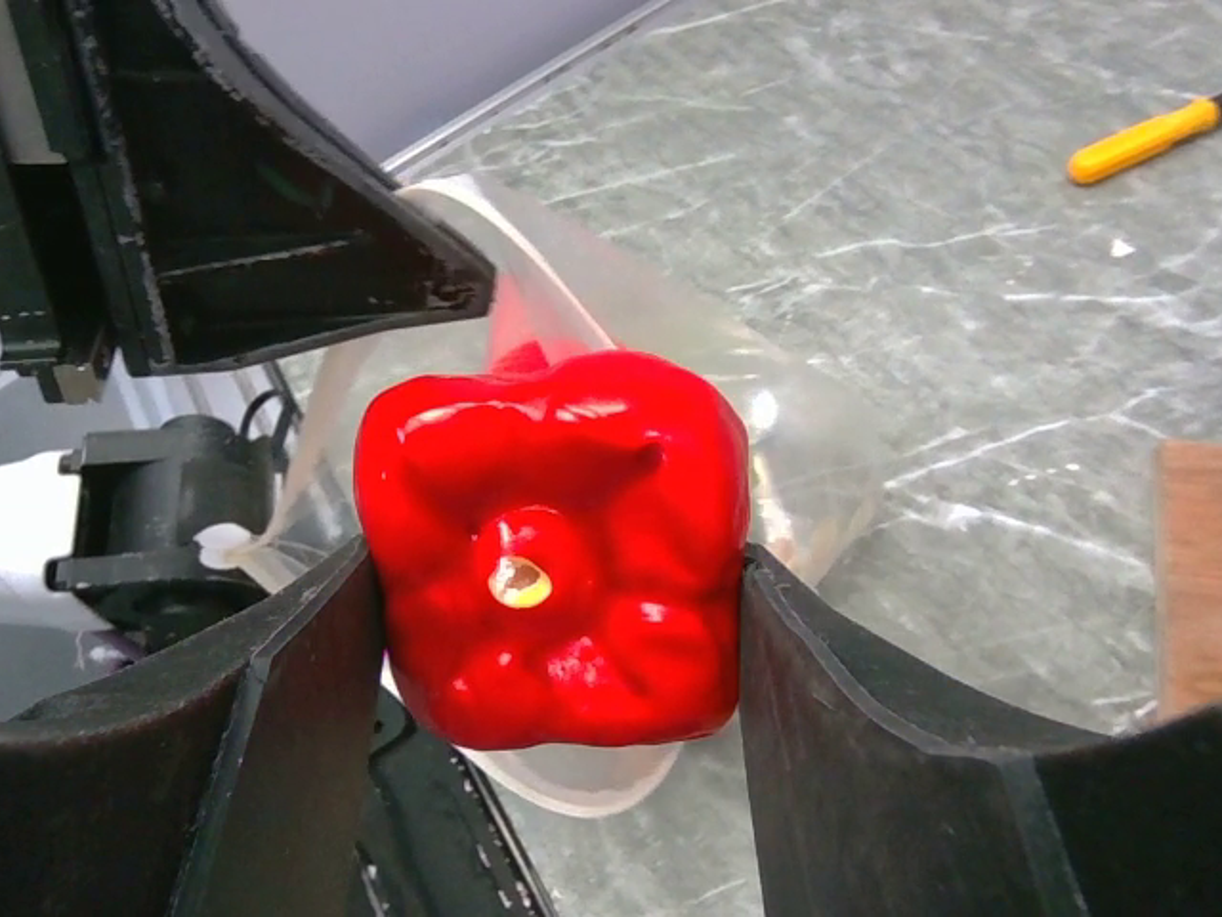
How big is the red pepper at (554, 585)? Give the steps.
True size ≈ 6.2 cm
Edges: (548, 366), (560, 743)
Size in the image = √((560 - 548)² + (743 - 366)²) = 377 px
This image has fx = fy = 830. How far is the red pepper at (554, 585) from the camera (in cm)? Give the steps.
Depth = focal length × true size / size in the image = 830 × 6.2 / 377 = 13.6 cm
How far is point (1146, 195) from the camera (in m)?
0.46
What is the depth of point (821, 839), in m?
0.09
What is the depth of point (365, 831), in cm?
39.2
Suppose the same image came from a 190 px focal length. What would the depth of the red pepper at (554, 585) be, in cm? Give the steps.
Depth = focal length × true size / size in the image = 190 × 6.2 / 377 = 3.1 cm
